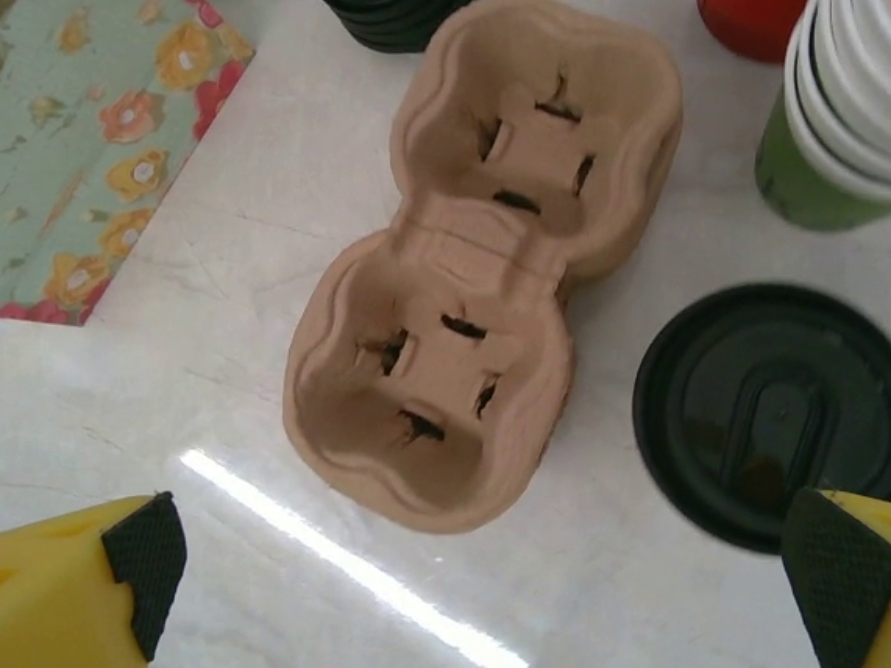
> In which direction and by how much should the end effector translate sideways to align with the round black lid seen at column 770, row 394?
For the round black lid seen at column 770, row 394: 9.2 centimetres to the right.
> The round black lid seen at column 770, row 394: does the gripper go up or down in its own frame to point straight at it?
For pointing at the round black lid seen at column 770, row 394, the required vertical shift in gripper coordinates is down.
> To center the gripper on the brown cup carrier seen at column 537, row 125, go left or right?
Right, that's it.
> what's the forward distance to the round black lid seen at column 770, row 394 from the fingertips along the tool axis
The round black lid seen at column 770, row 394: 9.2 centimetres.
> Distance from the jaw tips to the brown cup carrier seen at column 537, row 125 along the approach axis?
About 21.7 centimetres along the axis.
